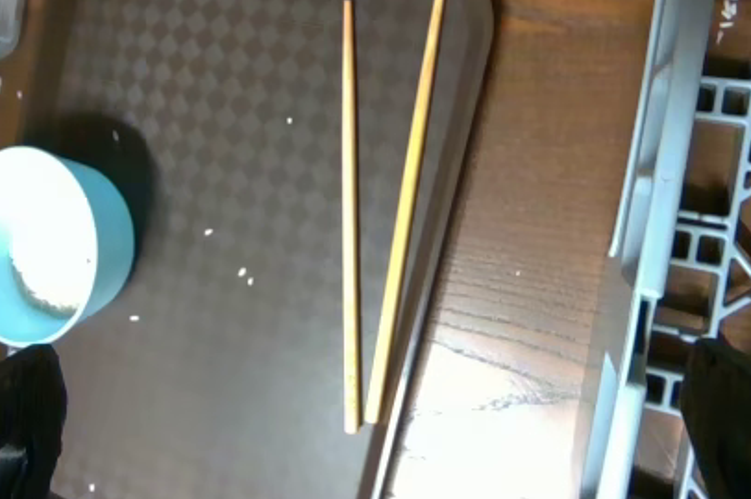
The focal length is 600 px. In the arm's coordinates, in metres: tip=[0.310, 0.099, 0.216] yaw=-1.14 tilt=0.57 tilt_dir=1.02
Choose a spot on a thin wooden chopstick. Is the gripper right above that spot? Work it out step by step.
Thin wooden chopstick: pixel (396, 265)
Spot straight below the gripper: (525, 258)
Gap right in the picture ≈ -0.068 m
Gap up in the picture ≈ -0.006 m
Picture right, in the arm's axes = (cos(yaw), sin(yaw)) = (cos(-1.14), sin(-1.14)) = (0.418, -0.909)
Picture up, in the arm's axes = (-sin(yaw), cos(yaw)) = (0.909, 0.418)
Move = gap right × picture right + gap up × picture up = -0.068 × (0.418, -0.909) + (-0.006) × (0.909, 0.418) = (-0.034, 0.059) m
Target = tip + move = (0.310, 0.099) + (-0.034, 0.059) = (0.276, 0.158) m
Length of the move = √((-0.034)² + 0.059²) = 0.068 m
Lined up (within 0.02 m)? 0.068 ≥ 0.02, so no
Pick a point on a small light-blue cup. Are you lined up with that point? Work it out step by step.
Small light-blue cup: pixel (26, 183)
Spot straight below the gripper: (525, 258)
Gap right in the picture ≈ -0.305 m
Gap up in the picture ≈ 0.037 m
Picture right, in the arm's axes = (cos(yaw), sin(yaw)) = (cos(-1.14), sin(-1.14)) = (0.418, -0.909)
Picture up, in the arm's axes = (-sin(yaw), cos(yaw)) = (0.909, 0.418)
Move = gap right × picture right + gap up × picture up = -0.305 × (0.418, -0.909) + 0.037 × (0.909, 0.418) = (-0.094, 0.293) m
Target = tip + move = (0.310, 0.099) + (-0.094, 0.293) = (0.216, 0.392) m
Length of the move = √((-0.094)² + 0.293²) = 0.308 m
Lined up (within 0.02 m)? 0.308 ≥ 0.02, so no
